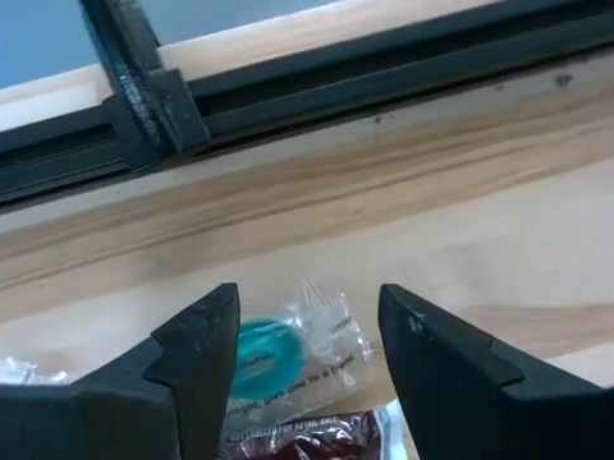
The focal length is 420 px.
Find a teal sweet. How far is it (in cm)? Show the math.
Position in the image: (274, 358)
Edge pixels: (265, 397), (275, 319)
Span in the image = sqrt((275 - 265)**2 + (397 - 319)**2) = 79 px
Actual span ~ 2.5 cm
Depth = focal length * actual span / span in the image = 420 * 2.5 / 79 = 13.3 cm
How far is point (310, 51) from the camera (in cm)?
13.2
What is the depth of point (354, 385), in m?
0.139
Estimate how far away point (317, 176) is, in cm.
14.8
